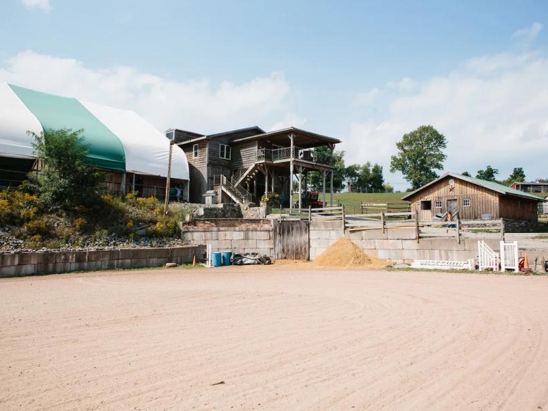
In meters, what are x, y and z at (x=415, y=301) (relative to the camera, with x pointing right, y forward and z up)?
(3.43, 9.05, -2.32)

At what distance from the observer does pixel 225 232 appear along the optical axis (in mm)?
22023

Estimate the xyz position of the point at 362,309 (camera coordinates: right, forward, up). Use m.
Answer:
(1.93, 8.12, -2.27)

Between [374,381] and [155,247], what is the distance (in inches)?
656

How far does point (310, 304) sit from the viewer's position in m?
8.83

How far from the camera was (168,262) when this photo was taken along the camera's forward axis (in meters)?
19.0

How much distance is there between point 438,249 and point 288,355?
537 inches

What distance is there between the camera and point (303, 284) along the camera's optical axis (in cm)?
1250

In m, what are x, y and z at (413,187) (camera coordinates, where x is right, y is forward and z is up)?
(27.59, 73.83, 3.58)

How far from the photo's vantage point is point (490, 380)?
170 inches

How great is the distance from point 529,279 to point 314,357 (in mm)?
10874

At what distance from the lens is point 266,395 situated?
157 inches

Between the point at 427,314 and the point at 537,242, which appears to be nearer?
the point at 427,314

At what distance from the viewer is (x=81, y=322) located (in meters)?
7.04

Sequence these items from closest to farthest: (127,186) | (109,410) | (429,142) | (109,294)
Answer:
(109,410) → (109,294) → (127,186) → (429,142)

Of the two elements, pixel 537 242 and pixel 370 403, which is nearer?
pixel 370 403

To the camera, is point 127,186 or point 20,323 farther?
point 127,186

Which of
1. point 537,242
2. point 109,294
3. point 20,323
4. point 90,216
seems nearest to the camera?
point 20,323

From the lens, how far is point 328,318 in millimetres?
7357

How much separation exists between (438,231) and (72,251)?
1796 cm

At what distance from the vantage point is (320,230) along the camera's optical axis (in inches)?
841

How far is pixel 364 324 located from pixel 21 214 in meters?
16.8

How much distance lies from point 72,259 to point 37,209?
3.98m
